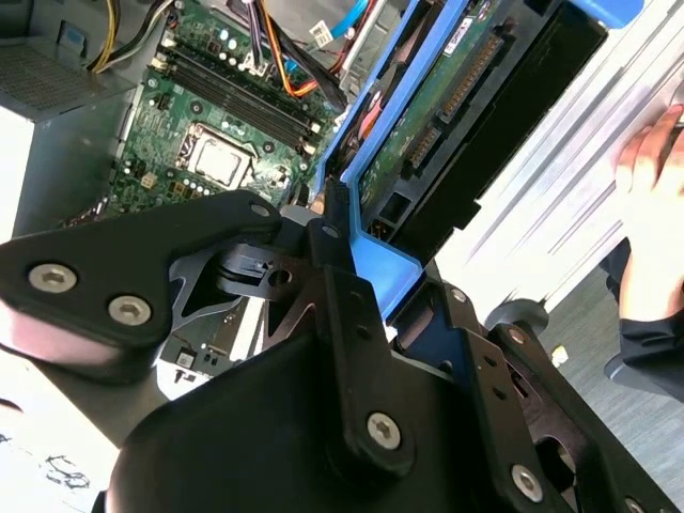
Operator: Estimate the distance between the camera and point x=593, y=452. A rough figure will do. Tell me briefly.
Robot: Roughly 9 cm.
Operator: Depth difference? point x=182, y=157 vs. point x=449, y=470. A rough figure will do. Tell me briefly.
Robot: 35 cm behind.
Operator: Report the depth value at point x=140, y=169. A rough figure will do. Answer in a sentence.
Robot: It's about 43 cm away.
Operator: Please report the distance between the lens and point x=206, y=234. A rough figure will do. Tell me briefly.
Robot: Depth: 9 cm.
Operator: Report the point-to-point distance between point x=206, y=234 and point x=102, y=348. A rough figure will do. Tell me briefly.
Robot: Best guess: 4 cm.
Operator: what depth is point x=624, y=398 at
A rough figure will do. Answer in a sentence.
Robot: That's 178 cm.
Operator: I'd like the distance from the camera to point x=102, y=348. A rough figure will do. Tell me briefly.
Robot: Roughly 6 cm.
